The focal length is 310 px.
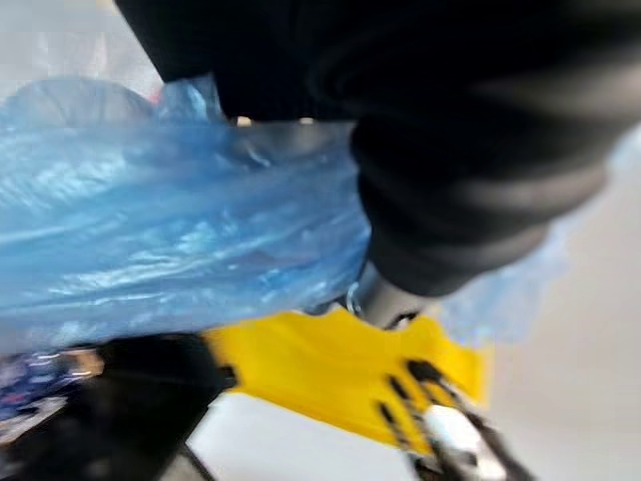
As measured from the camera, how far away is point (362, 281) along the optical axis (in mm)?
115

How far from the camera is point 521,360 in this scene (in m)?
0.35

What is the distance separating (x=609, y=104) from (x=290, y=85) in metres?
0.09

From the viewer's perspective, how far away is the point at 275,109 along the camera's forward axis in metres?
0.12

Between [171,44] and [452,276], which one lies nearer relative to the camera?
[452,276]

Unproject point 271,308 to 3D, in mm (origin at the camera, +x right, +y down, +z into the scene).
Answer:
(-23, 20, 127)

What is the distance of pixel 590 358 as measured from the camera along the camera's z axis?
0.33m

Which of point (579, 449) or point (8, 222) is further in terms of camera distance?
point (579, 449)

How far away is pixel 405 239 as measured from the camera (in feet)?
0.25

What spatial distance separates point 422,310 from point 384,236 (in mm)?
42

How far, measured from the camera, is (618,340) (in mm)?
306

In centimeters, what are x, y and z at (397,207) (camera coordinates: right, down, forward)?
(1.5, -1.1, 6.7)

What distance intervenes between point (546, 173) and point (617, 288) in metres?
0.32

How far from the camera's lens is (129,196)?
126 millimetres

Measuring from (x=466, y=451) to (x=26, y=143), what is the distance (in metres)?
0.28

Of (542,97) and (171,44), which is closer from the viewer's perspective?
(542,97)

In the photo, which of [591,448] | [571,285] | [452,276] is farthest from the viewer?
[591,448]

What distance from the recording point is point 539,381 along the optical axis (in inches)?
14.39

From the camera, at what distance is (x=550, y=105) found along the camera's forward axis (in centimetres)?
4.0

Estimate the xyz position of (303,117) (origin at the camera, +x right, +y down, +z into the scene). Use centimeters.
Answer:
(-0.9, -5.4, 11.9)

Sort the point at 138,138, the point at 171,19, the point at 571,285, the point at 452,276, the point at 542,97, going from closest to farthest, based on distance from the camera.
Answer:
the point at 542,97
the point at 452,276
the point at 171,19
the point at 138,138
the point at 571,285

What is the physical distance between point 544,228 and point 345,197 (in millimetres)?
75

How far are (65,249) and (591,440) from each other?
57.0cm
